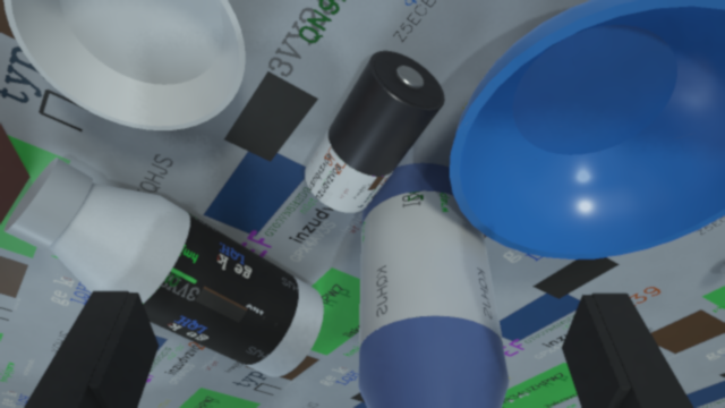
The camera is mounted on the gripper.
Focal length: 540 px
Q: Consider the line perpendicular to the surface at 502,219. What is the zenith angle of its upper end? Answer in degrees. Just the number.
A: 71
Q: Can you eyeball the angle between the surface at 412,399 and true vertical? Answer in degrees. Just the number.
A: 25
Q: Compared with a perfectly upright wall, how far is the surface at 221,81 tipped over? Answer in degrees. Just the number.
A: 29
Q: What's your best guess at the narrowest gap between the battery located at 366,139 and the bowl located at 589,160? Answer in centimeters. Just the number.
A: 0.7
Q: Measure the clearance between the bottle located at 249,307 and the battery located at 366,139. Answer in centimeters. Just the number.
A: 5.1
